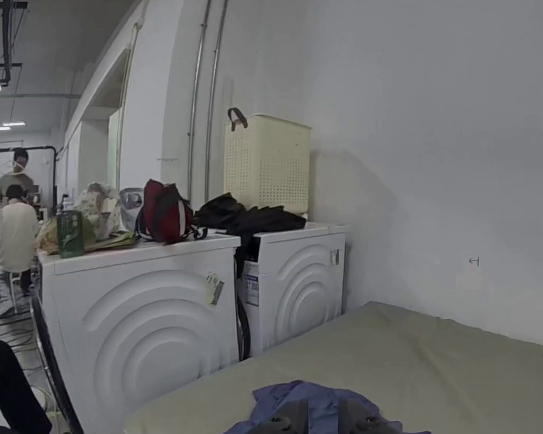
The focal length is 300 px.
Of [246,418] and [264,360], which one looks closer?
[246,418]

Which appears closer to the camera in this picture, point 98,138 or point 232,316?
point 232,316

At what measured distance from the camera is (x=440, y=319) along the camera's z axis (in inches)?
40.77

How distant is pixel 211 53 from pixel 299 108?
2.325ft

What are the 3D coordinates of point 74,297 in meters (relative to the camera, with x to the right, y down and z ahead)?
(-0.457, 0.157, 0.581)

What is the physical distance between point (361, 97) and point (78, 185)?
408.6 cm

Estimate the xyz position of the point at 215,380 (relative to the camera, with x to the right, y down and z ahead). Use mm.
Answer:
(-157, 408, 681)

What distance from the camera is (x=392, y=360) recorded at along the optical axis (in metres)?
0.742

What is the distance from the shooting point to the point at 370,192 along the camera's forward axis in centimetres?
142.8

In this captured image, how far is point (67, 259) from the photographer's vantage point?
0.578 metres

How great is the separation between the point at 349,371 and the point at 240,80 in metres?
1.908

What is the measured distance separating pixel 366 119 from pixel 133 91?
172.0 centimetres

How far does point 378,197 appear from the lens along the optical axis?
4.576 ft

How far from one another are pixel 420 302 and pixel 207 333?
0.959m

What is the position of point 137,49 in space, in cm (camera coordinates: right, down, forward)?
(-112.9, -139.7, 211.8)

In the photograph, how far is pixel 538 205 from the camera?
2.812 feet

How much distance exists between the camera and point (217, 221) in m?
1.137

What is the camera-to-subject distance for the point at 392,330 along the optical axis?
37.33 inches

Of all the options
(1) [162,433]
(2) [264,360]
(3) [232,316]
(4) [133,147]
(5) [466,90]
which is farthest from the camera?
(4) [133,147]

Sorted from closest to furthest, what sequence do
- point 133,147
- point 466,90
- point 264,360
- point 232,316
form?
point 264,360
point 232,316
point 466,90
point 133,147

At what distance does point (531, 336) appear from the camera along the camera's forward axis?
2.704 feet

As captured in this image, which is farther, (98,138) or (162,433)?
(98,138)

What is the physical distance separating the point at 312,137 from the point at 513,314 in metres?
1.372
